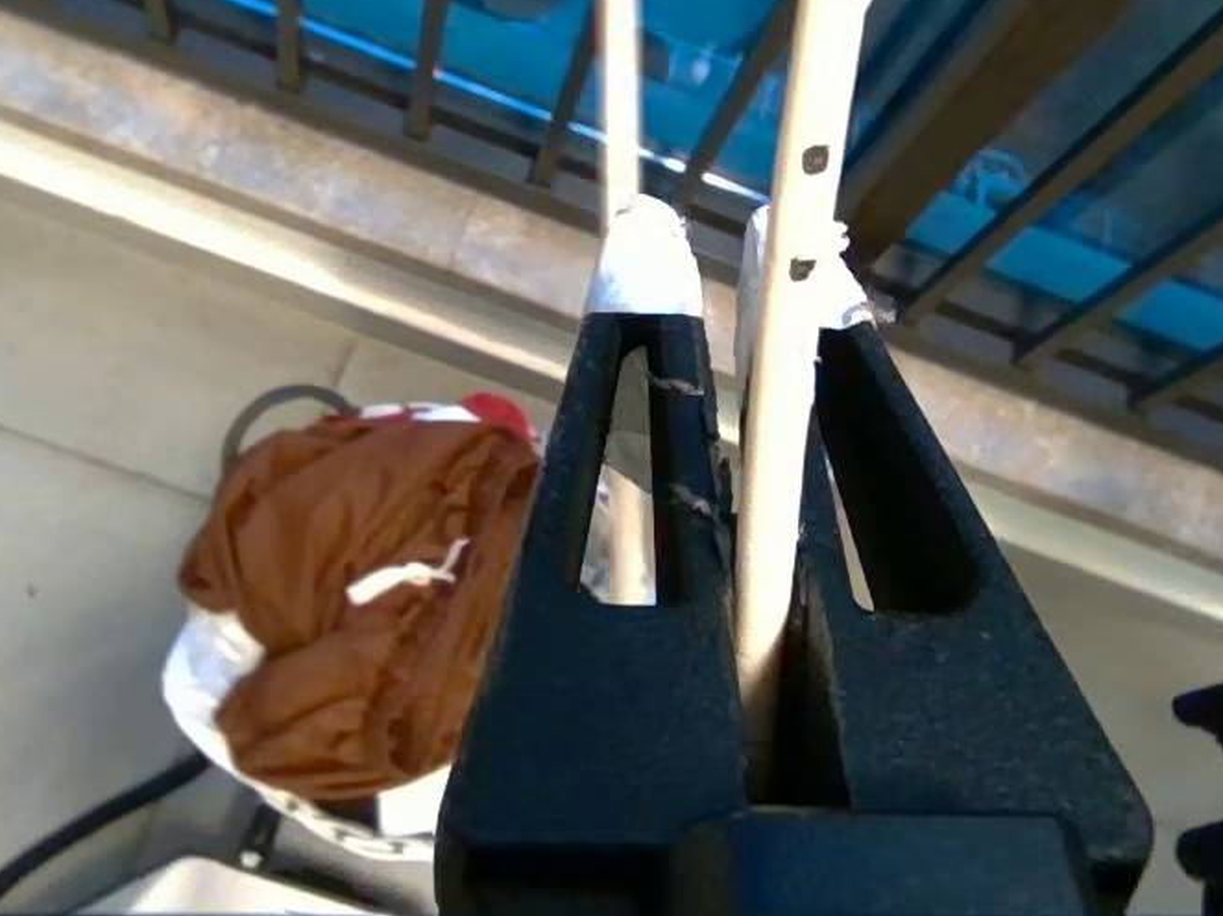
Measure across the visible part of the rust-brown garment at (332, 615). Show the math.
Physical size ≈ 28.6 cm
Opposite edges: (283, 789), (389, 420)
Size in pixels = √((389 − 283)² + (789 − 420)²) = 384 px
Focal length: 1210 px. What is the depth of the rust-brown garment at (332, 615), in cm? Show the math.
Distance = focal length × physical size ÷ size in pixels = 1210 × 28.6 ÷ 384 = 90.1 cm
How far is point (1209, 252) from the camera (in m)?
1.03
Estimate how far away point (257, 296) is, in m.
1.37
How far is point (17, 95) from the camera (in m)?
1.13
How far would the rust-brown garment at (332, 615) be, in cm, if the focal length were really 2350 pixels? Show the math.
Distance = focal length × physical size ÷ size in pixels = 2350 × 28.6 ÷ 384 = 175.0 cm
